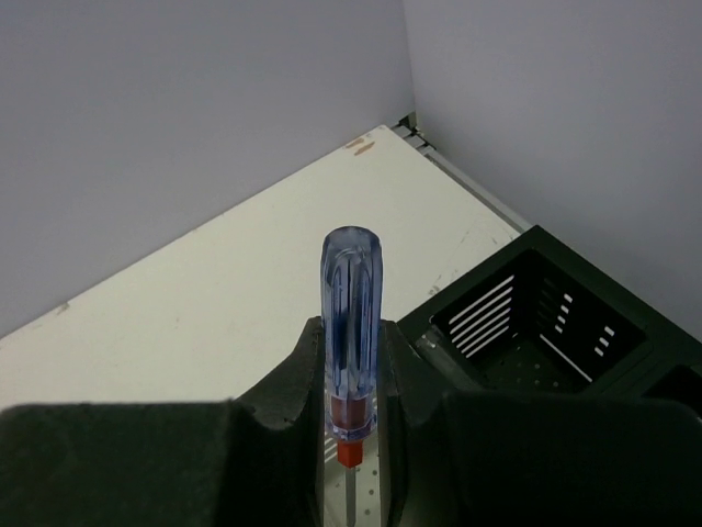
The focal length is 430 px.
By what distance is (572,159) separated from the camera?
0.370 metres

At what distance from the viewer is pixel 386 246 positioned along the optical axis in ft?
1.439

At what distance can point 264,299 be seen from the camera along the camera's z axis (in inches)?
17.02

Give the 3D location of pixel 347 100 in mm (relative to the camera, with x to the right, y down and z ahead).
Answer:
(-11, -200, 518)

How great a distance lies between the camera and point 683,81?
0.260m

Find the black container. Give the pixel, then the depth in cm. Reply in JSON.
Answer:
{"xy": [538, 318], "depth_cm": 28.7}

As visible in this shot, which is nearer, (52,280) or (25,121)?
(25,121)

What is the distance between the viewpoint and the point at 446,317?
0.795 ft

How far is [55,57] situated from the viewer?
35.7 centimetres

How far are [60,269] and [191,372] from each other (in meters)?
0.208

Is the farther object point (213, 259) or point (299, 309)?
point (213, 259)

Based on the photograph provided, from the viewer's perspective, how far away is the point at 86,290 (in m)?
0.498

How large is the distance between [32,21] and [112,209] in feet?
0.587

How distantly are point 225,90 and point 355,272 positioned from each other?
38.7cm

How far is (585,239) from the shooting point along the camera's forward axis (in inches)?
15.95

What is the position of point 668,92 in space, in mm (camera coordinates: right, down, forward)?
(199, -110, 271)

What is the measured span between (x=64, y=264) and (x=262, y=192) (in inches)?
9.14

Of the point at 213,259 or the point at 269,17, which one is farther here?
the point at 213,259

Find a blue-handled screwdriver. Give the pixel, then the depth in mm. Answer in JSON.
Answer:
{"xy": [351, 313], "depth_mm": 132}
